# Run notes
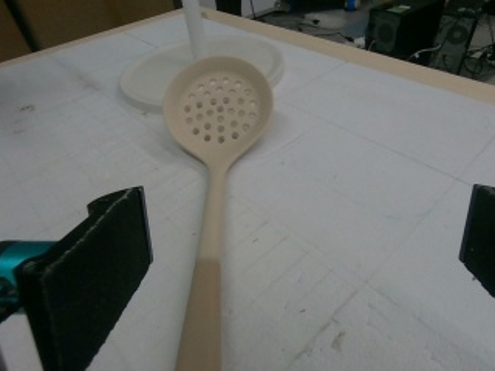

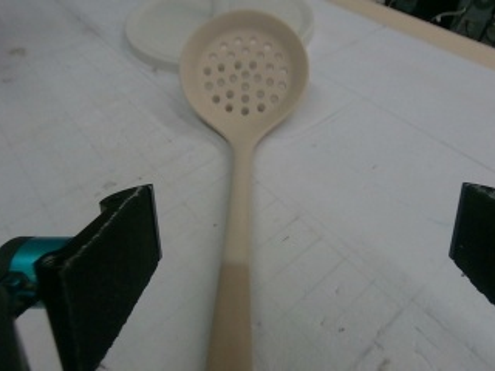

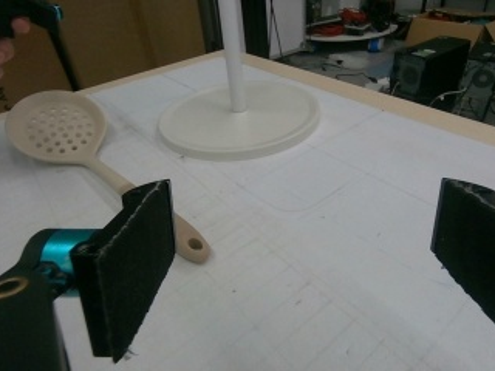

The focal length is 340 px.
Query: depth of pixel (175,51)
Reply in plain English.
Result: Estimated at 177.4 cm.
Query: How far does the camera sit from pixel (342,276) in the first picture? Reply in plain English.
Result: Roughly 20.2 cm from the viewpoint.
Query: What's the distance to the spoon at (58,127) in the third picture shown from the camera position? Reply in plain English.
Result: The spoon at (58,127) in the third picture shown sits about 41.7 cm away.
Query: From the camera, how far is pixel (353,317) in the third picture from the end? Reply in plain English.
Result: Somewhere near 18.2 cm.
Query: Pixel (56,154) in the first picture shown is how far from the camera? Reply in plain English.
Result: Depth: 33.7 cm.
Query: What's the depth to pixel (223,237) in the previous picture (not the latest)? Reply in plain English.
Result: That's 20.5 cm.
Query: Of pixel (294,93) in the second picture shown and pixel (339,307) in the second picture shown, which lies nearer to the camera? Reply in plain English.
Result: The nearer one is pixel (339,307) in the second picture shown.
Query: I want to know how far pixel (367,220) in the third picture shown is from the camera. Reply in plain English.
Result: 27.0 cm, roughly.
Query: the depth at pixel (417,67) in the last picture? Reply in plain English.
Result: Estimated at 142.9 cm.
